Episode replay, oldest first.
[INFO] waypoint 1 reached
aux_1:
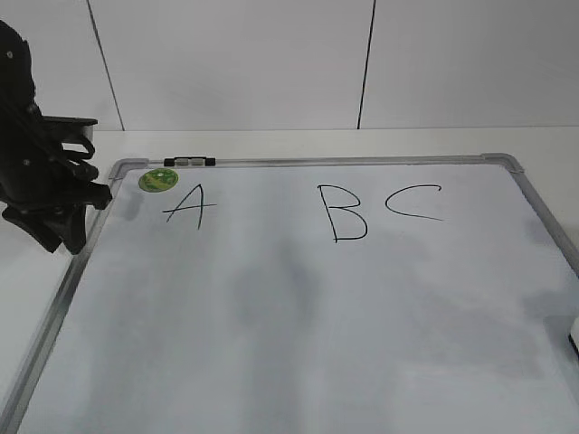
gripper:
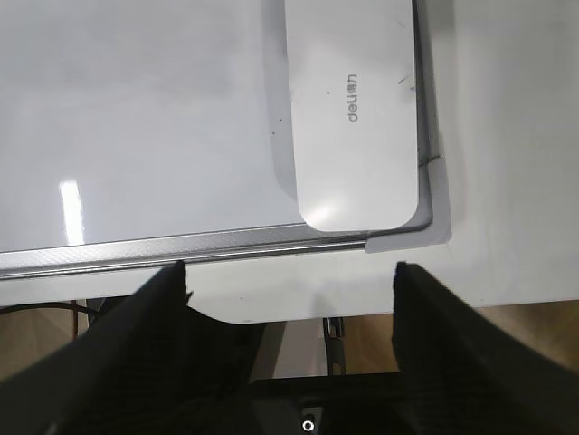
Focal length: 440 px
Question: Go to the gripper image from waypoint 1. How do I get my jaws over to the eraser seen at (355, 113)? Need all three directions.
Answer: right by 35 mm, up by 23 mm, forward by 113 mm

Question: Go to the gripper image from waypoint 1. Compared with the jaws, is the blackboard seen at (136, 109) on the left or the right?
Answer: left

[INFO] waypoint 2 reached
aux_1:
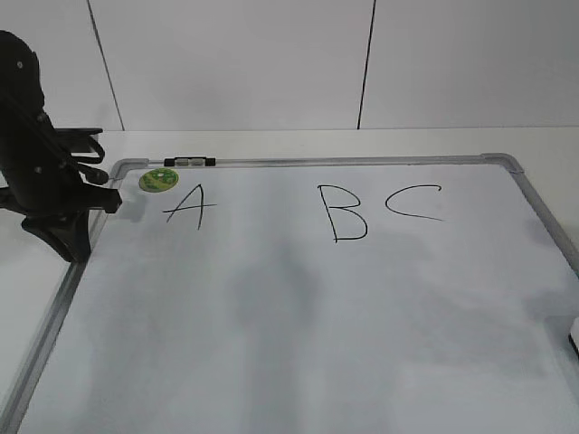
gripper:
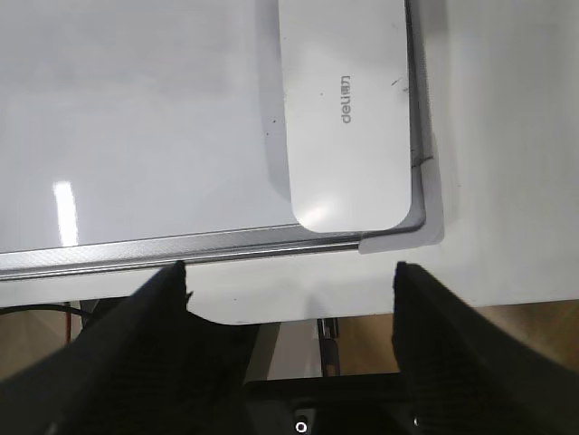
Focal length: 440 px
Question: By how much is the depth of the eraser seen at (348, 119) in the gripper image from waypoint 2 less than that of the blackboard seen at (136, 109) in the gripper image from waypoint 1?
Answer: 45 mm

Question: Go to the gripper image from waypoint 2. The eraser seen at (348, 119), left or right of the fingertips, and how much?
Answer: right by 32 mm

